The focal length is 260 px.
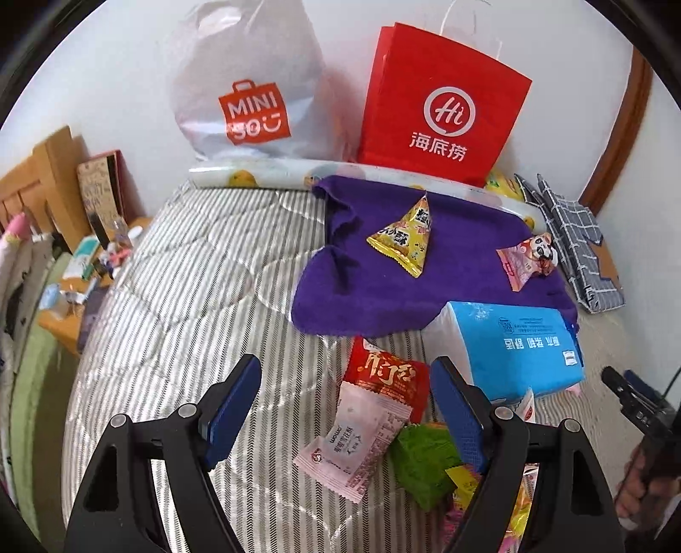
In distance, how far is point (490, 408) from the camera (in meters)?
0.072

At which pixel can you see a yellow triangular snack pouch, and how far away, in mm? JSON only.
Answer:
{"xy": [404, 238], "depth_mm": 273}

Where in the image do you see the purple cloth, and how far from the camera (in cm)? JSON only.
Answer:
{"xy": [447, 264], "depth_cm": 30.3}

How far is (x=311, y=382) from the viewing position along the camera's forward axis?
7.60 inches

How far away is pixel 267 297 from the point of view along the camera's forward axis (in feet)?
0.777

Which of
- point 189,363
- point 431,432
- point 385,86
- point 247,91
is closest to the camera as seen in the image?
point 431,432

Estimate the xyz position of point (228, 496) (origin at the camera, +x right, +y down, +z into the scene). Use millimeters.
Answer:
(-80, 142, 124)

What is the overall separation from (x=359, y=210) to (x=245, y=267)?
0.541 feet

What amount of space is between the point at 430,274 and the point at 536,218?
318 mm

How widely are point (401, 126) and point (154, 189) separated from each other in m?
0.581

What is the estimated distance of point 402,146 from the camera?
0.359m

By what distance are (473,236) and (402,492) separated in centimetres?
34.0

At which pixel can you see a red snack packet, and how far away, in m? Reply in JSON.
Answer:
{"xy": [384, 374], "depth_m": 0.180}

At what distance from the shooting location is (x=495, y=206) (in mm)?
370

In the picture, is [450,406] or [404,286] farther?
[404,286]

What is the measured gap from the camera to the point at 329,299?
0.202 meters

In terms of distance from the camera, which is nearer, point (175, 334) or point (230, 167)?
point (175, 334)

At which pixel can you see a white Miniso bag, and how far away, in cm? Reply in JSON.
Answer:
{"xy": [250, 84], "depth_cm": 23.6}

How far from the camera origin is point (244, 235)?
0.283 m

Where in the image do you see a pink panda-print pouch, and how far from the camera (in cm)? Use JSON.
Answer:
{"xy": [528, 256], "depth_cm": 28.2}

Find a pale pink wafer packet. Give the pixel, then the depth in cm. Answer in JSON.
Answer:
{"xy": [361, 441], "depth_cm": 15.1}

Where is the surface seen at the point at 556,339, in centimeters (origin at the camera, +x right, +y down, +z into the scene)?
(19.5, 4.6, 18.1)

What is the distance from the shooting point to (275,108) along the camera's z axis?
10.70 inches
